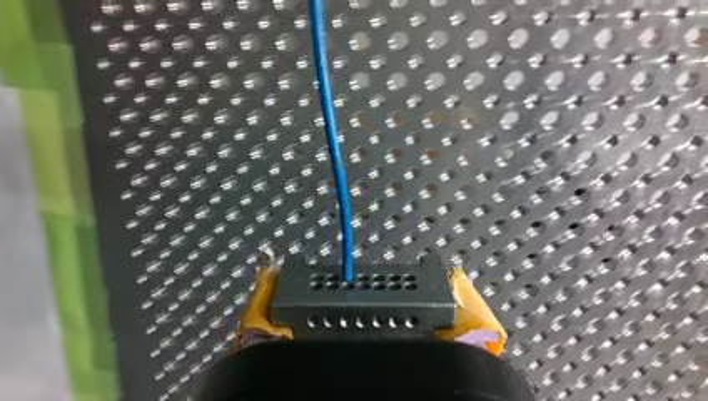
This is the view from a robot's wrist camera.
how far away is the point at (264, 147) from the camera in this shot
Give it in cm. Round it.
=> Close to 30 cm.
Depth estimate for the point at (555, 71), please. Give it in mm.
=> 253 mm, roughly.
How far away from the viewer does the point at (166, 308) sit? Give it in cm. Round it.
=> Around 35 cm.
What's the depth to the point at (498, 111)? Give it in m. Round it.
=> Roughly 0.26 m.
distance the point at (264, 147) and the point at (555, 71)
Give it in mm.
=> Roughly 163 mm.
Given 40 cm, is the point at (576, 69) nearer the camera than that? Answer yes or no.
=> Yes
